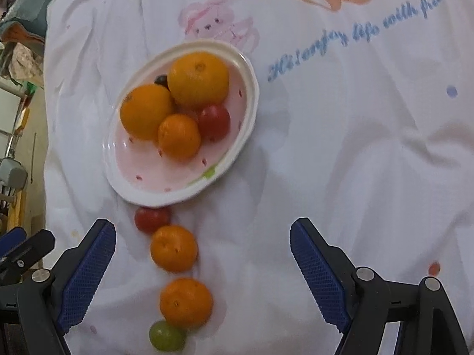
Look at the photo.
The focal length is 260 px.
the smaller orange at pixel (178,136) real width ... 42 mm
distance between the wrinkled white sheet at pixel (381,146) and the green fruit at pixel (166,335) ... 231 mm
camera range to the red tomato at pixel (213,121) ... 239 mm
est. distance the plate at pixel (145,182) to the red tomato at pixel (213,121) ... 99 mm
